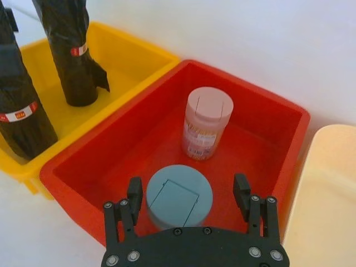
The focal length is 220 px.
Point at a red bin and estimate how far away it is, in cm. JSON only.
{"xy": [112, 144], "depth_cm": 23.5}
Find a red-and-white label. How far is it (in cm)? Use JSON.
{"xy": [19, 115], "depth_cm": 20.5}
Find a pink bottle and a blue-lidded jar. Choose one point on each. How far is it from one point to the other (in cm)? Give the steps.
Pink bottle: pixel (206, 122), depth ≈ 22.4 cm
Blue-lidded jar: pixel (179, 203), depth ≈ 15.6 cm
Gap in the image plane ≈ 6.7 cm
Depth gap = 22.4 - 15.6 = 6.8 cm
Total distance = sqrt(gap in the image plane^2 + depth gap^2) = sqrt(6.7^2 + 6.8^2) = 9.5 cm
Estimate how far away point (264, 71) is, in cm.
28.0
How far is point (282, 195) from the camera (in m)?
0.183
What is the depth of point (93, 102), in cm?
32.9
